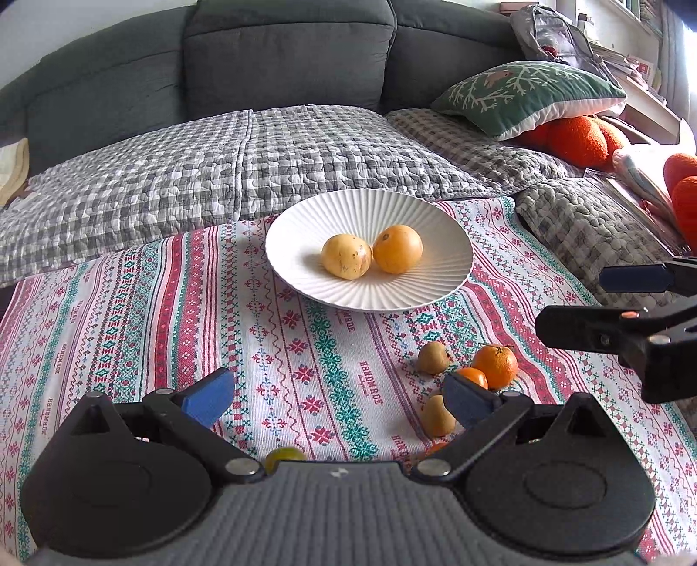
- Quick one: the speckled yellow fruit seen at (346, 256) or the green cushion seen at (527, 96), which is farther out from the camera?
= green cushion
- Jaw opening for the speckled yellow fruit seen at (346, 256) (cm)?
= 4.8
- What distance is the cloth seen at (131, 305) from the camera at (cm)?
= 30.0
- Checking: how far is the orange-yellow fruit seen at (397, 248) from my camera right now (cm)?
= 31.0
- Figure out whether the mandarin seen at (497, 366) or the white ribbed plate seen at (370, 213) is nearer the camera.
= mandarin
